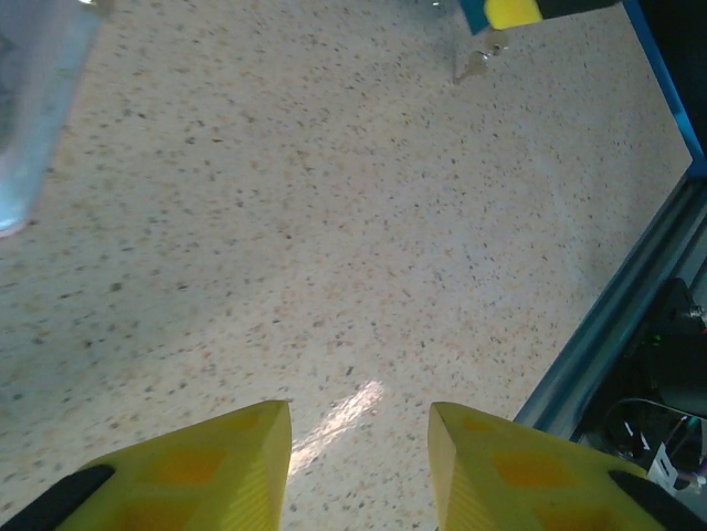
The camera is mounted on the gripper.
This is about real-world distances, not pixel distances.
The spot at (614,39) lies at a distance from the spot at (397,387) of about 421 mm.
Seen from the camera, the spot at (120,490) lies at a depth of 59 mm.
Measured from the camera, the spot at (614,39) is 422 mm away.
Seen from the camera, of the spot at (266,465) and the spot at (491,272) the further one is the spot at (491,272).
The spot at (541,226) has a depth from the camera of 313 mm.
The spot at (397,387) lies at roughly 227 mm from the camera.
